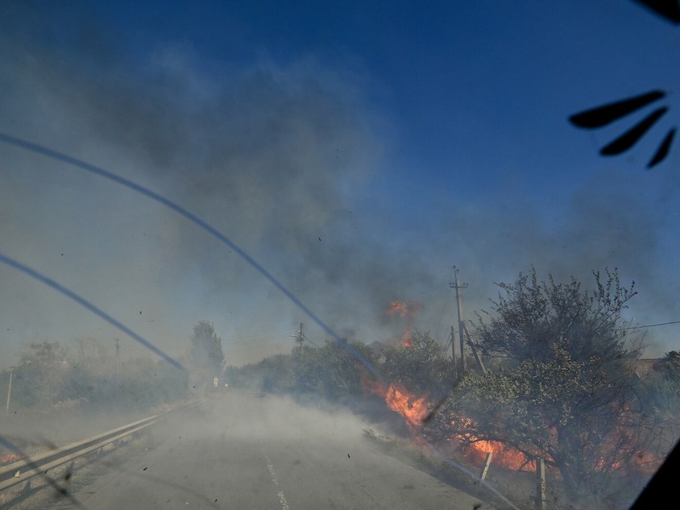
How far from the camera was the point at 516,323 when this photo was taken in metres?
11.0

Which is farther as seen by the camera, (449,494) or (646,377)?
(646,377)

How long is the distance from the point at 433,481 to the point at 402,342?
10.4m

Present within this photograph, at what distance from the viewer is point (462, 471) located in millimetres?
11700

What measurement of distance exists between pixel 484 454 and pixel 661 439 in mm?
5282

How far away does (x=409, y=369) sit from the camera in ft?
61.8

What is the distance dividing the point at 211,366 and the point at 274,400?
18.2 meters

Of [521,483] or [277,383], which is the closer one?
[521,483]

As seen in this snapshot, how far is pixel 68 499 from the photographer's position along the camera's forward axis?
28.4ft

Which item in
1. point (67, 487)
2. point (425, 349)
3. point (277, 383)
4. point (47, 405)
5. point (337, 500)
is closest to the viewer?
point (337, 500)

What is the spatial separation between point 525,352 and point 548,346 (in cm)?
77

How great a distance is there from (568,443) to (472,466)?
4460 millimetres

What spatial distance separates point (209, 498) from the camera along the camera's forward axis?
8.46 metres

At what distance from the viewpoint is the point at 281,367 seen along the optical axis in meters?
53.3

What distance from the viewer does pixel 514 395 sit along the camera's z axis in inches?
397

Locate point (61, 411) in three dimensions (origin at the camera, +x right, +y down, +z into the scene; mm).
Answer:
(-17032, 9785, 26415)

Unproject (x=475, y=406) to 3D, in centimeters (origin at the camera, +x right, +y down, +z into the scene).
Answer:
(424, 467, 1166)

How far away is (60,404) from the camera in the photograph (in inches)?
1102

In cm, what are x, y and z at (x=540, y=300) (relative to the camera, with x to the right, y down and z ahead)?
(574, 130, 1059)

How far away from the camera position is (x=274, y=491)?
905 cm

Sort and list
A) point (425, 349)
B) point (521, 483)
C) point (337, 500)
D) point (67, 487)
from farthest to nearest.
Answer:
point (425, 349)
point (521, 483)
point (67, 487)
point (337, 500)

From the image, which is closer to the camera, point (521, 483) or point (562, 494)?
point (562, 494)

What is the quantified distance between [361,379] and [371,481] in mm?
15623
